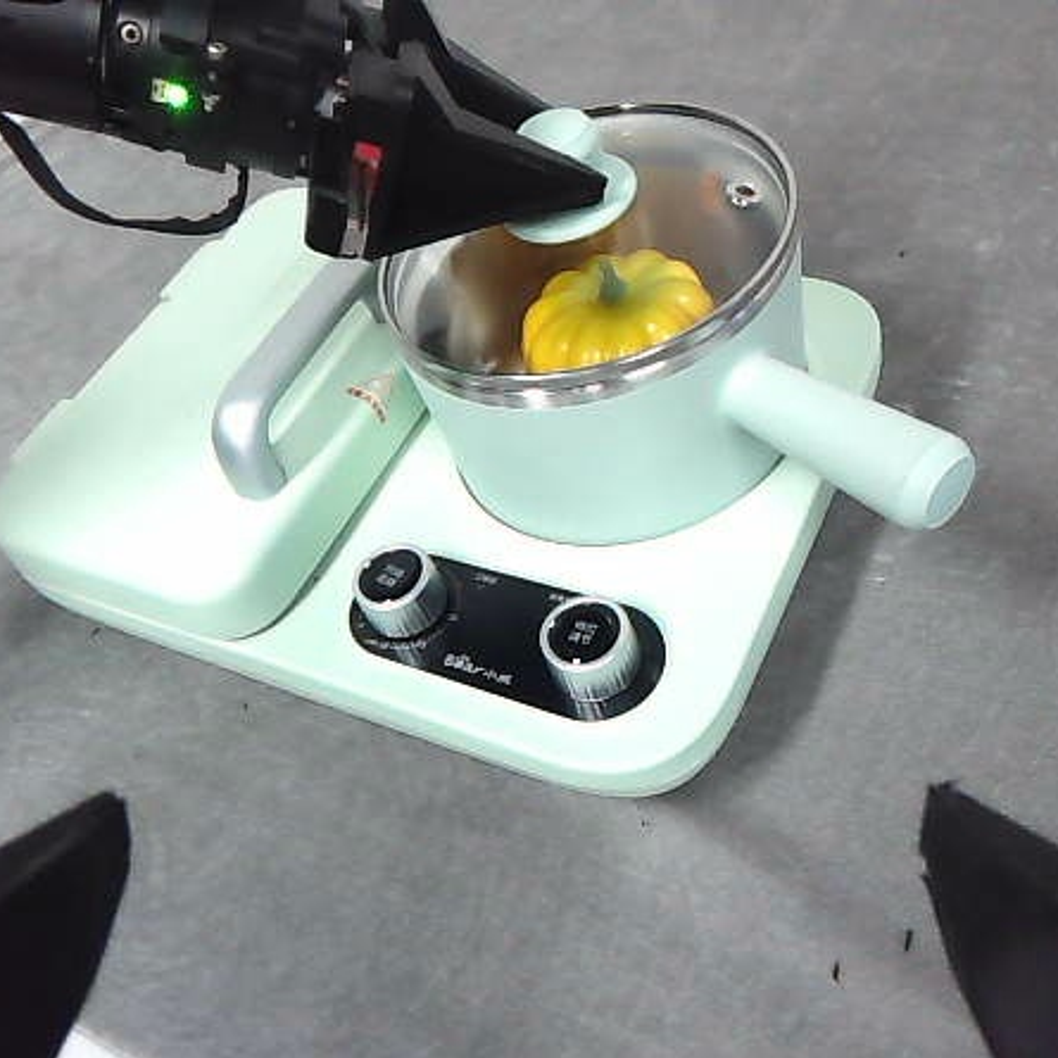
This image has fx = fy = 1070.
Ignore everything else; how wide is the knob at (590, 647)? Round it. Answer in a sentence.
Measured across, the knob at (590, 647) comes to 3 centimeters.

